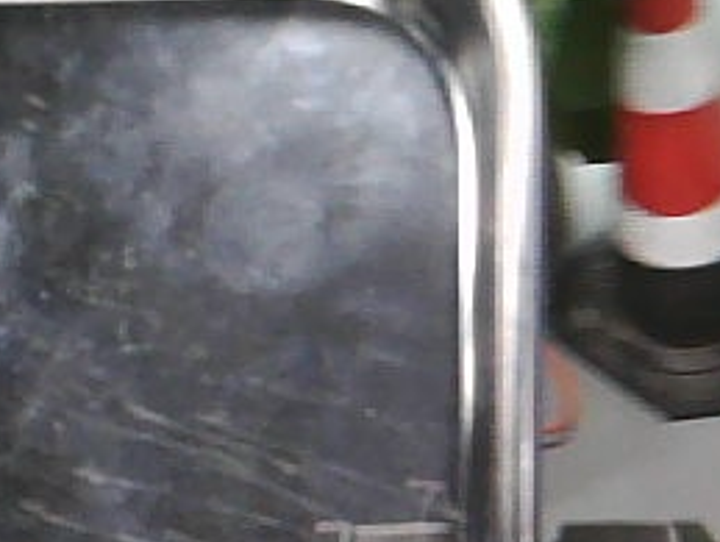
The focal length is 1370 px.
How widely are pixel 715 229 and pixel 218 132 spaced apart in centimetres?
112.5

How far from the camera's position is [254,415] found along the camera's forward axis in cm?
19.6

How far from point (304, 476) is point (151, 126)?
0.187 feet

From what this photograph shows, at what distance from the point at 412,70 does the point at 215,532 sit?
70 millimetres

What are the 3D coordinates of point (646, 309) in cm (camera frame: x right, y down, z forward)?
(28.8, 4.0, 136.9)

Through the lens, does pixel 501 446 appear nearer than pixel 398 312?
Yes

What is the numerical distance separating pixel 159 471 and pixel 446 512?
0.150 ft

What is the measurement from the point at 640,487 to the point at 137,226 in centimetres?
113.7

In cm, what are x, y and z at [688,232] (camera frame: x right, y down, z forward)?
(30.7, -3.6, 126.8)

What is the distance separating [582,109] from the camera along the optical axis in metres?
1.194

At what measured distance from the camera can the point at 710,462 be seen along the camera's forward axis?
1.277 metres

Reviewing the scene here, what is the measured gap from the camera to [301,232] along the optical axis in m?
0.199

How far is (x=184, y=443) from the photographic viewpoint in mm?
199

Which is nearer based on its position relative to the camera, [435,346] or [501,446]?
[501,446]

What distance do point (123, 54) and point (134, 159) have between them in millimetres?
16

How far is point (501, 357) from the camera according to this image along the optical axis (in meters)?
0.156

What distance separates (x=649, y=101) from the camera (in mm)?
1159

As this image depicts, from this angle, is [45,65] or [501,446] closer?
[501,446]

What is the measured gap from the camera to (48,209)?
0.209m

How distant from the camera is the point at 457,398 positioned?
0.179 metres

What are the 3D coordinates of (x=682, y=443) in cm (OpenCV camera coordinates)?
(30.8, 16.6, 129.9)
